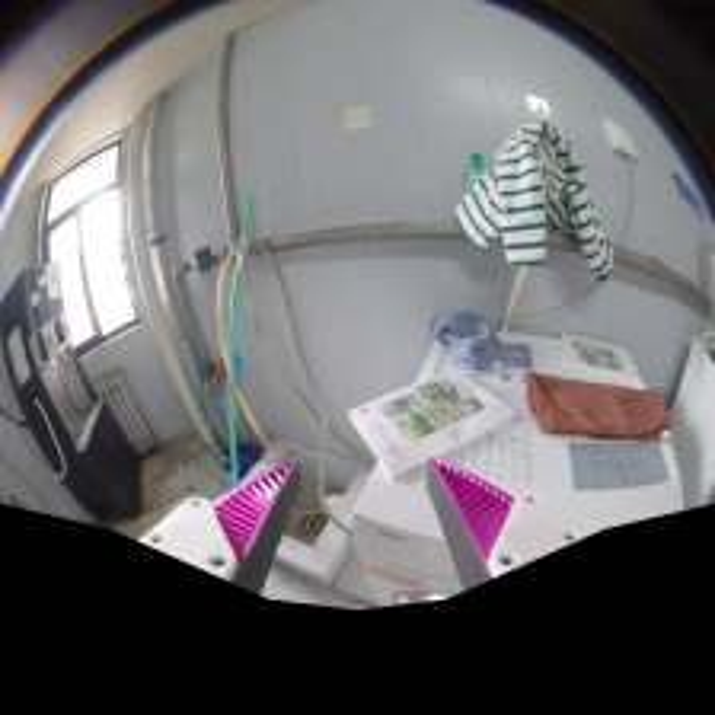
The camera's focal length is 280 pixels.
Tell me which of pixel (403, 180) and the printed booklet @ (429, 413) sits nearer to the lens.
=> The printed booklet @ (429, 413)
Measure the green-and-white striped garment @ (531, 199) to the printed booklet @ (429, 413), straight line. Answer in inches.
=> 16.8 inches
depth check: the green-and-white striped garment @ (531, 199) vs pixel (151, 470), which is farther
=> Pixel (151, 470)
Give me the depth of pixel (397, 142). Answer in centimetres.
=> 59.3 centimetres
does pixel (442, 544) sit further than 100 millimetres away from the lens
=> Yes
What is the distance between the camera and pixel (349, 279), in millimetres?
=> 857 millimetres
